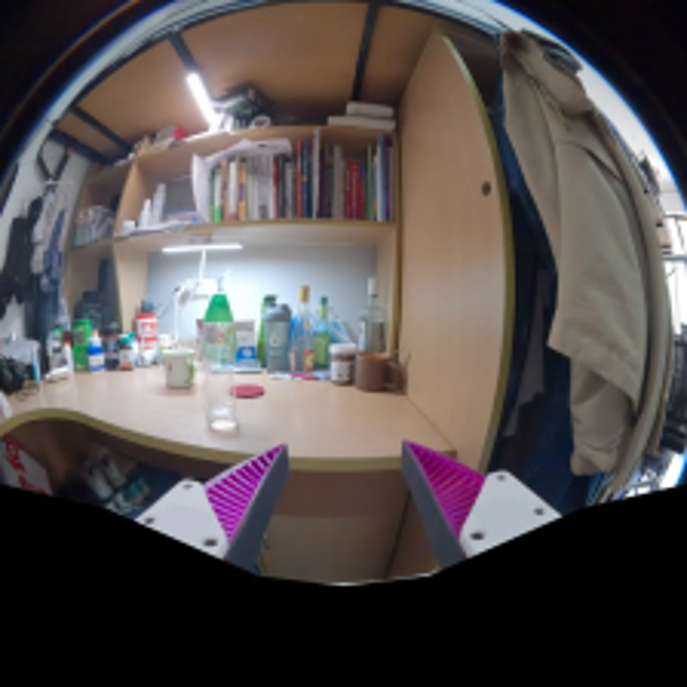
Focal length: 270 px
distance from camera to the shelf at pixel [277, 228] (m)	0.723
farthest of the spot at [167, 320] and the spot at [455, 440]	spot at [167, 320]
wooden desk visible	Yes.
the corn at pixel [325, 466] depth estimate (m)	Not in view.
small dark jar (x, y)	[341, 366]
